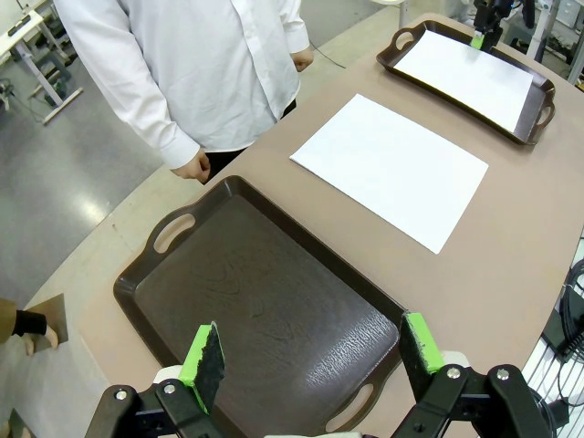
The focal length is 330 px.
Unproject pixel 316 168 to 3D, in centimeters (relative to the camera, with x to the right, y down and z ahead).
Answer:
(4.2, -9.4, 55.9)

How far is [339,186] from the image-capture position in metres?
0.54

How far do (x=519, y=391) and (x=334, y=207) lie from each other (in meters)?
0.46

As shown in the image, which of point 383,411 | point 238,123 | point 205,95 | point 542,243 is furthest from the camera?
point 238,123

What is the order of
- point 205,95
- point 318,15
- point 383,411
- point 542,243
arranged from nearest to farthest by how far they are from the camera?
point 383,411 → point 542,243 → point 205,95 → point 318,15

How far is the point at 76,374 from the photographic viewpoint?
119.3cm

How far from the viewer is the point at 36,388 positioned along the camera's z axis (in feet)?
3.84

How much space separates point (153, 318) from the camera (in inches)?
18.28

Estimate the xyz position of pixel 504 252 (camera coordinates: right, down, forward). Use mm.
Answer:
(339, 46, 453)

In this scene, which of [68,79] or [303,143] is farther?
[68,79]

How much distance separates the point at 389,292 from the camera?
45.1 centimetres

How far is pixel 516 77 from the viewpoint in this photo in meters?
0.62

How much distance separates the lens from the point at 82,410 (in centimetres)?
111.3

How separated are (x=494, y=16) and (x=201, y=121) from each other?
2.258ft

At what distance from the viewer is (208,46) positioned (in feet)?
1.68

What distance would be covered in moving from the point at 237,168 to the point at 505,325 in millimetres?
512

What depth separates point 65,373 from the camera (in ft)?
3.93

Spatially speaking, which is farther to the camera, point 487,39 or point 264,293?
point 487,39

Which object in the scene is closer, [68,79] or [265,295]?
[265,295]

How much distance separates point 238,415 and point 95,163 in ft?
6.25

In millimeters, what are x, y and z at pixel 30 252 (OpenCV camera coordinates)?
(-1556, 174, 1539)

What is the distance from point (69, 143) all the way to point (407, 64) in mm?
2223

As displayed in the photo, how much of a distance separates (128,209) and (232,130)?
1.16 m
